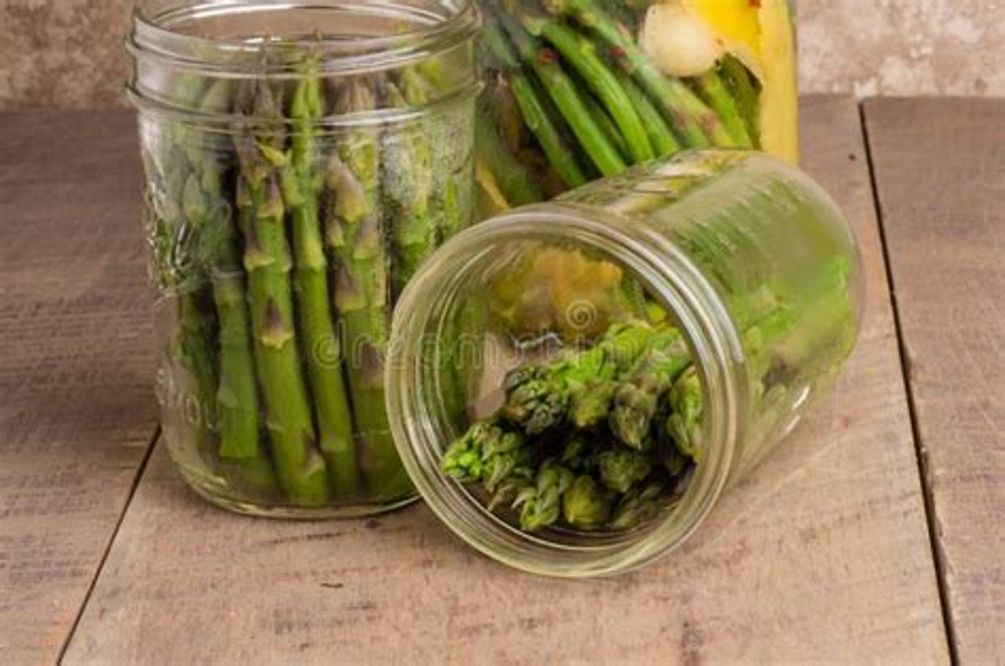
the jar rim at [666, 287] span across - 87 millimeters
estimated 3D distance, the green asparagus spear at [316, 283] to the bundle of asparagus at [297, 270] - 5 millimeters
the green asparagus spear at [316, 283] span - 104 millimeters
